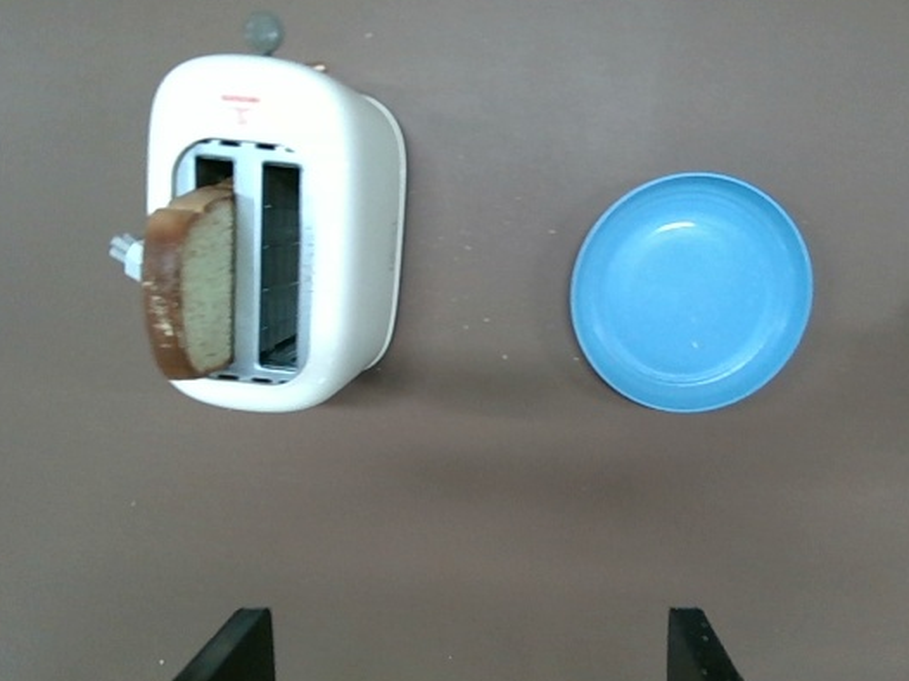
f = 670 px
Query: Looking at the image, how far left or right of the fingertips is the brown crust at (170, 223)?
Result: The lateral shift required before the jaws line up with the brown crust at (170, 223) is 0.172 metres left.
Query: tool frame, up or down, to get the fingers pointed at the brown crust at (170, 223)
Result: For pointing at the brown crust at (170, 223), the required vertical shift in the gripper's own frame is up.
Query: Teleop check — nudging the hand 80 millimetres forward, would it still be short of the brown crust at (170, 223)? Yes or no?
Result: yes
